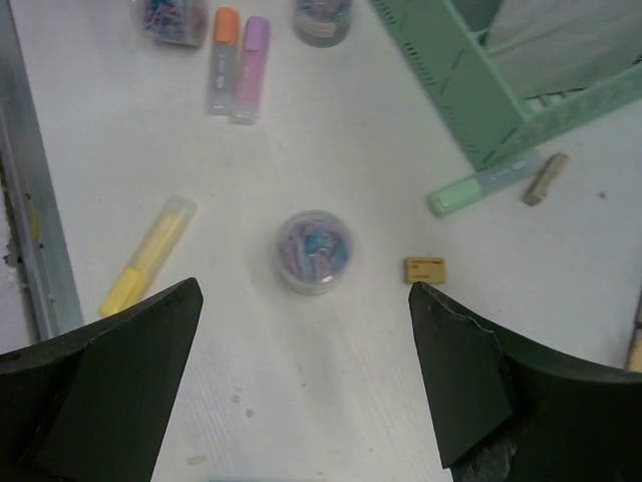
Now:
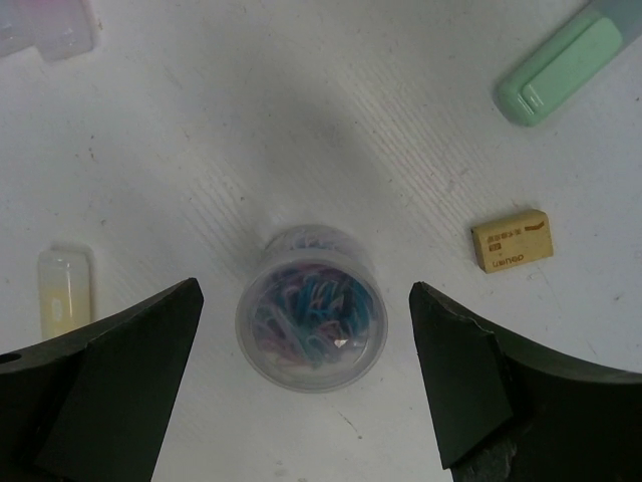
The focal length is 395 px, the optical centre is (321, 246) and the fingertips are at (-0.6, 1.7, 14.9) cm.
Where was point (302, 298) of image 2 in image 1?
[312, 237]
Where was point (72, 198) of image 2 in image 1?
[203, 179]
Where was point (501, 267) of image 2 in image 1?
[416, 279]
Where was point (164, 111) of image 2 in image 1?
[269, 157]
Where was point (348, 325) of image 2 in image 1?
[332, 259]
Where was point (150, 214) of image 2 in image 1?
[239, 199]
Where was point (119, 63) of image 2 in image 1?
[260, 133]
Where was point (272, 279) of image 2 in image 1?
[299, 225]
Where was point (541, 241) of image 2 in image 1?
[439, 271]
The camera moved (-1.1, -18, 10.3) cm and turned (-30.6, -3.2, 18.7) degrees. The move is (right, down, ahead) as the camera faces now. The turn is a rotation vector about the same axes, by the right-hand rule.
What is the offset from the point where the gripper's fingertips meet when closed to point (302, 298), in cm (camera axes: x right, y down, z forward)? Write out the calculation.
Match in image 1: (312, 237)
Lens distortion: small
Corrected for the turn = (312, 237) rotated by (30.6, 3.2, -18.7) degrees = (293, 5)
Parallax in y = 5 - 298 = -293 px
Pixels from centre = 5 - 246 = -241 px
Depth = (focal length · move down - pixels from centre · move ahead) / parallax = (395 · (-18) - (-241) · 10.3) / (-293) = (-7110 - (-2482.3)) / (-293) = -4627.7 / (-293) = 15.8 cm
Right of the camera = (x - centre x) · depth / focal length = (302 - 321) · 15.8 / 395 = -0.8 cm
Down from the camera = (y - centre y) · depth / focal length = (298 - 246) · 15.8 / 395 = 2.1 cm
Offset = (right, down, depth) - fingertips = (-0.8, 2.1, 15.8) - (-0.6, 1.7, 14.9) = (-0.2, 0.4, 0.9) cm
Would closing now pinch that exact spot? yes
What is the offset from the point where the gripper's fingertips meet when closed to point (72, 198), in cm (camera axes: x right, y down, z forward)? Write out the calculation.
Match in image 1: (203, 179)
Lens distortion: small
Corrected for the turn = (203, 179) rotated by (30.6, 3.2, -18.7) degrees = (143, -24)
Parallax in y = -24 - 198 = -222 px
Pixels from centre = -24 - 246 = -270 px
Depth = (focal length · move down - pixels from centre · move ahead) / parallax = (395 · (-18) - (-270) · 10.3) / (-222) = (-7110 - (-2781)) / (-222) = -4329 / (-222) = 19.5 cm
Right of the camera ≈ -12.5 cm
Down from the camera ≈ -2.4 cm
Offset = (right, down, depth) - fingertips = (-12.5, -2.4, 19.5) - (-0.6, 1.7, 14.9) = (-11.9, -4.1, 4.6) cm
Would closing now pinch that exact spot? no
